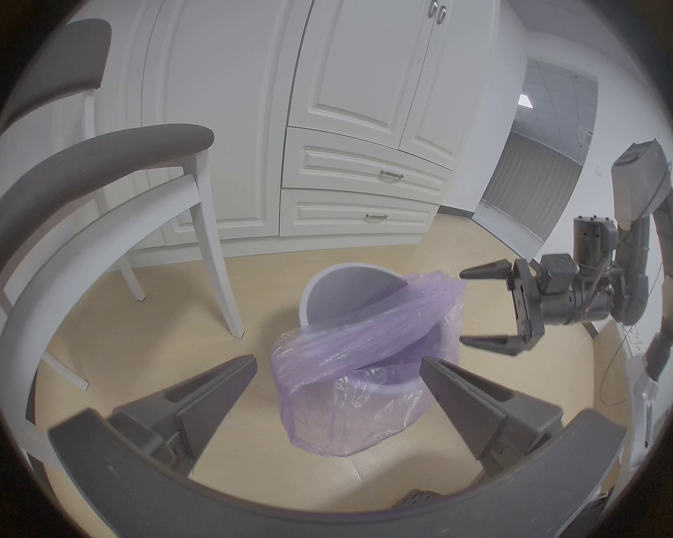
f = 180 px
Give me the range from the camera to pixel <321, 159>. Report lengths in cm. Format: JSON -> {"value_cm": 50.8}
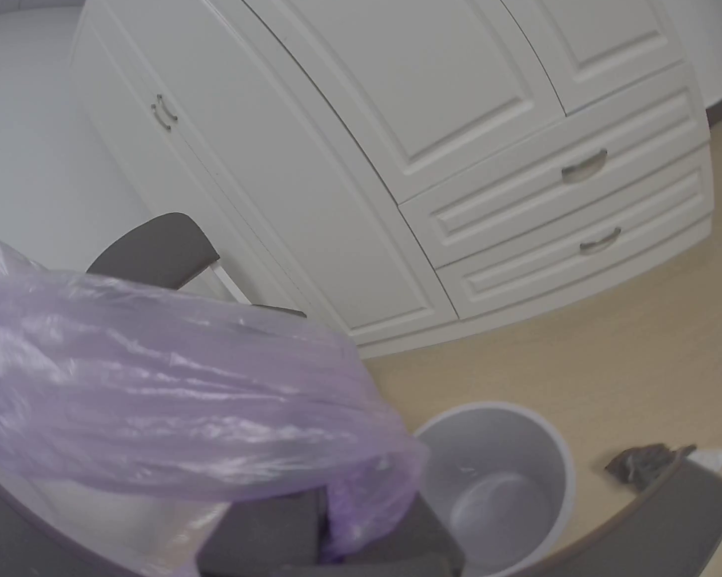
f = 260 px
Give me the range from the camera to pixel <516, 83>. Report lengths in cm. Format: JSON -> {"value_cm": 35.7}
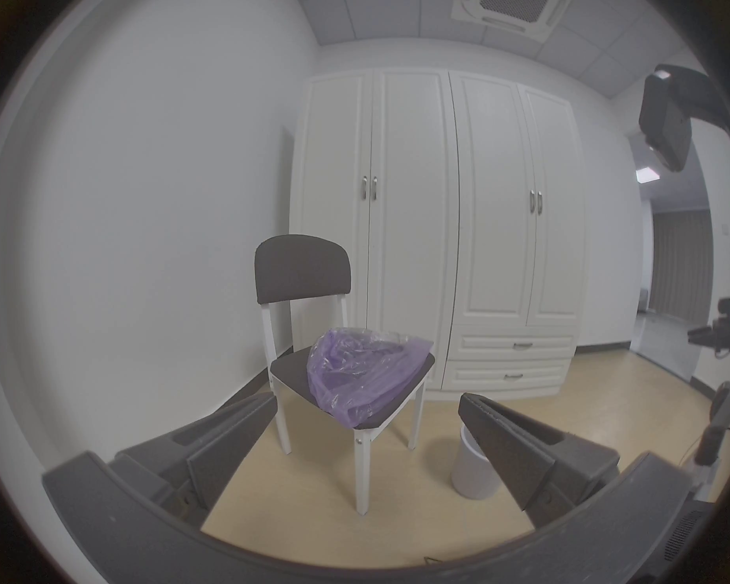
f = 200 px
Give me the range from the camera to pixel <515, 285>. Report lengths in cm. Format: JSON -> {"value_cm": 82.4}
